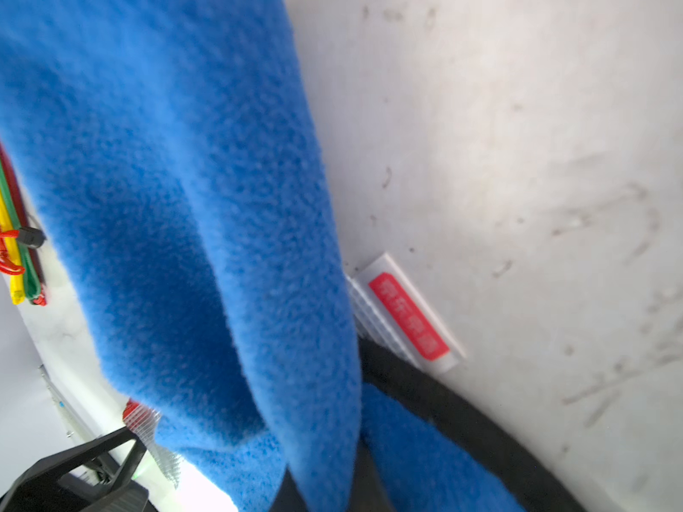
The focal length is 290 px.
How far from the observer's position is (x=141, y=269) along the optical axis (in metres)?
0.08

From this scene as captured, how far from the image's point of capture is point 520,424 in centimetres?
7.1

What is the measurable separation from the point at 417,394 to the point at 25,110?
11.9 cm

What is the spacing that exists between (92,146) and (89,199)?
1.3 cm

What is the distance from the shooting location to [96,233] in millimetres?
75

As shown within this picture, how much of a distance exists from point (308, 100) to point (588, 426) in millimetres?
91

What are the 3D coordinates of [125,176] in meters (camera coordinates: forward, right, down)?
(0.072, -0.056, -0.019)

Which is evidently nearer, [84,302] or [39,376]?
[84,302]

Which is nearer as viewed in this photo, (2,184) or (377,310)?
(377,310)

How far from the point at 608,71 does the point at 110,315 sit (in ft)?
0.39

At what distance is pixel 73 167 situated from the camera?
0.07 metres

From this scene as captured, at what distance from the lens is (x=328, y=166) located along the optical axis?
0.07 metres

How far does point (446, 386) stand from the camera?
77 millimetres

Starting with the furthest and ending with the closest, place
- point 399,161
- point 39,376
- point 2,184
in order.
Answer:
point 39,376 > point 2,184 > point 399,161

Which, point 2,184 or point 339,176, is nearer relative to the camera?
point 339,176

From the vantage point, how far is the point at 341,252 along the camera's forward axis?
79 millimetres

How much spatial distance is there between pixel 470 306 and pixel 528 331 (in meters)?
0.01

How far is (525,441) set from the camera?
0.235ft

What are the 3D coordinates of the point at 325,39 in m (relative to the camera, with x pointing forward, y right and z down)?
(0.062, -0.004, -0.044)

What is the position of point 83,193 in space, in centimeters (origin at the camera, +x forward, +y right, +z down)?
(7.1, -6.8, -1.5)

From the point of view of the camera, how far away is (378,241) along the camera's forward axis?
0.237ft

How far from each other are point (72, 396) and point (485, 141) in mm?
614

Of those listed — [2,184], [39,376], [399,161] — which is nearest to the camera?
[399,161]
